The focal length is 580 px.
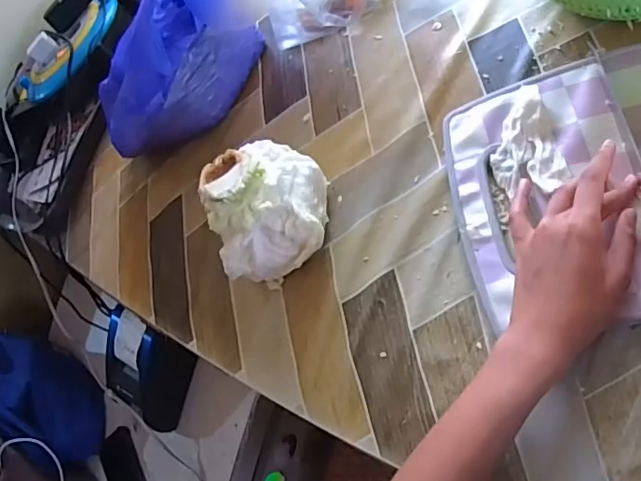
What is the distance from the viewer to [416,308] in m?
0.434

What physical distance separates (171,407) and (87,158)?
0.353 meters

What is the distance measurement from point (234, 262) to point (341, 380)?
132 millimetres

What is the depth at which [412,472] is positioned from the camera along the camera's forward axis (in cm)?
33.2

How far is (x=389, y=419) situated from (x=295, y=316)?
0.409ft

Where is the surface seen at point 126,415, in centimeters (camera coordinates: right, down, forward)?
(-31.4, 24.9, 82.5)

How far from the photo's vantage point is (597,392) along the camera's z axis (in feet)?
1.141

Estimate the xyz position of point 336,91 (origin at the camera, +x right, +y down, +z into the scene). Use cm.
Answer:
(1.0, -14.5, 55.5)

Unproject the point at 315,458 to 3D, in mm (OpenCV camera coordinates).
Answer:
(-20, 320, 823)

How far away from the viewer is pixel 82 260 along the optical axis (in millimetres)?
686

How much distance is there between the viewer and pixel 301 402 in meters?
0.461

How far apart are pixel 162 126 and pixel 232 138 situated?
0.254 feet

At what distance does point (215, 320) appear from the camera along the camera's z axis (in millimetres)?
536

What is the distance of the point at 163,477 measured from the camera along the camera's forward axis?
0.761 m

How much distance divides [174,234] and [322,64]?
0.753ft

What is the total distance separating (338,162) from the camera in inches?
20.51

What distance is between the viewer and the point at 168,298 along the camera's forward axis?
58.0 centimetres
